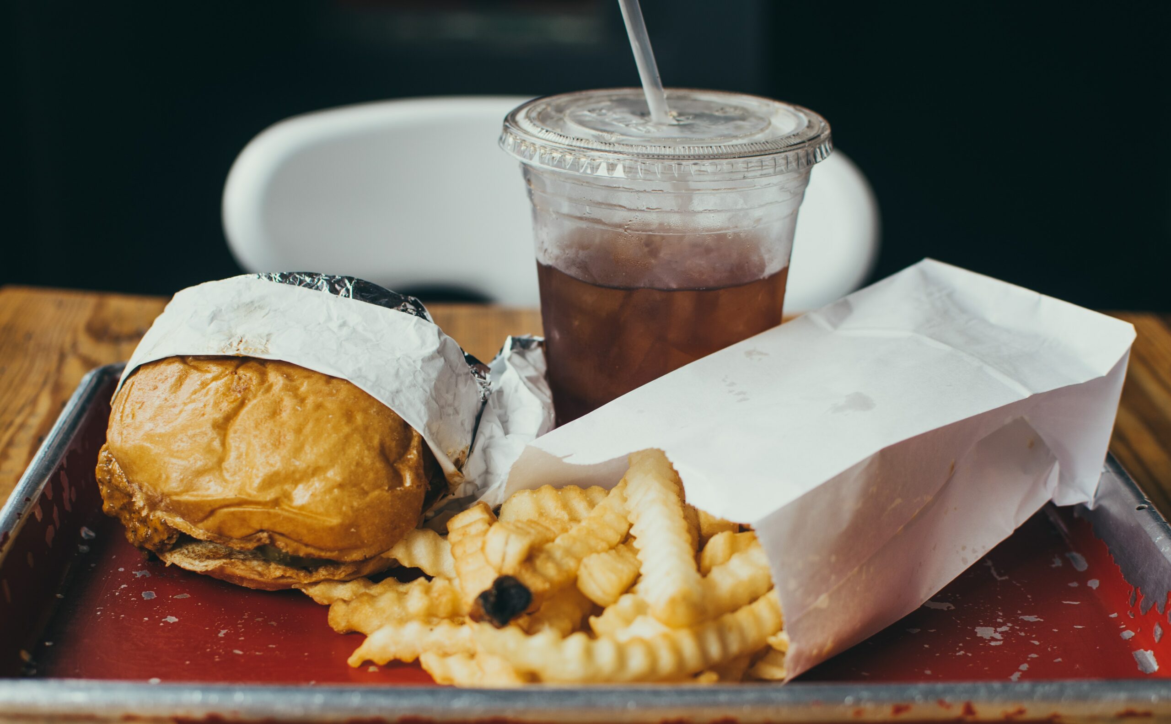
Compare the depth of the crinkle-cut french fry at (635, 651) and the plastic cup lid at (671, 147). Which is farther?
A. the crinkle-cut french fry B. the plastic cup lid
B

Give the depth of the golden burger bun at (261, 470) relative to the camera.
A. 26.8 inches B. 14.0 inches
B

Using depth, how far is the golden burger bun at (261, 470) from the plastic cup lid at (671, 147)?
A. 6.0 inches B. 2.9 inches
A

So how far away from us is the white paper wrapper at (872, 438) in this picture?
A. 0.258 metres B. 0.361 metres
B

